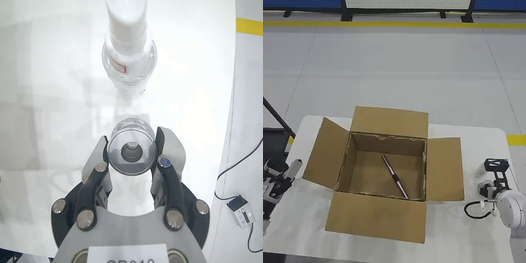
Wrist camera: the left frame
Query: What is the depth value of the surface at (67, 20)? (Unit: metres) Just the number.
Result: 0.163
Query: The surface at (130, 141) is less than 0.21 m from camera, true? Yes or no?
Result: yes
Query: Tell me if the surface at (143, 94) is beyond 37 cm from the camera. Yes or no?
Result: no
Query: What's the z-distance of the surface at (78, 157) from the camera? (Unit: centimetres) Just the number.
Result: 19.7
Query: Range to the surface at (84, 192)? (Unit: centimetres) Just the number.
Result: 7.1
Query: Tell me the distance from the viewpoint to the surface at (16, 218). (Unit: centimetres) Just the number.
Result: 22.2
